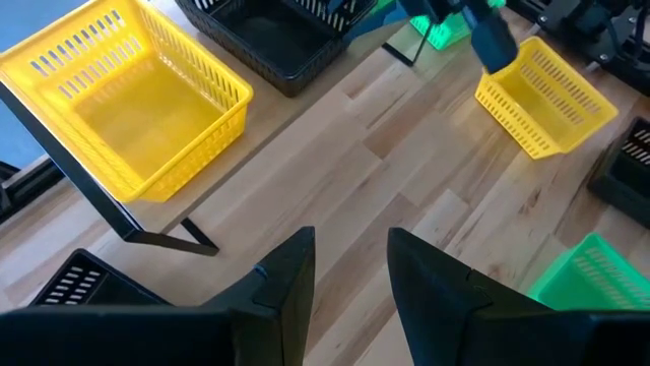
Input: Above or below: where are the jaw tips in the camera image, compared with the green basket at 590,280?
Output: In the camera image, the jaw tips are above the green basket at 590,280.
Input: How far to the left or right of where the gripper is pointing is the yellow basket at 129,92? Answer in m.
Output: It's 0.191 m left.
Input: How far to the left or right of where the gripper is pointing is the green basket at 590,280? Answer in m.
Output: It's 0.313 m right.
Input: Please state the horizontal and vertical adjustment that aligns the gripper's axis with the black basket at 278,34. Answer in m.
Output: Go 0.061 m left and 0.087 m up.
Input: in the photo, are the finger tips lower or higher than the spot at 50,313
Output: In the photo, the finger tips appear higher than the spot at 50,313.
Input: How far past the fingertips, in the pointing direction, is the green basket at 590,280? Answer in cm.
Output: 24.1 cm forward.
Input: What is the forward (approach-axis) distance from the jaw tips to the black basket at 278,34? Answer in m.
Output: That'd be 0.271 m.
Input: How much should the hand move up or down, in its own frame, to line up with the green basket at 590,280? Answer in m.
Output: It's 0.190 m down in the gripper's frame.
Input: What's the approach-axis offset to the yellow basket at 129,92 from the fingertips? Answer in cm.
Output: 21.0 cm.
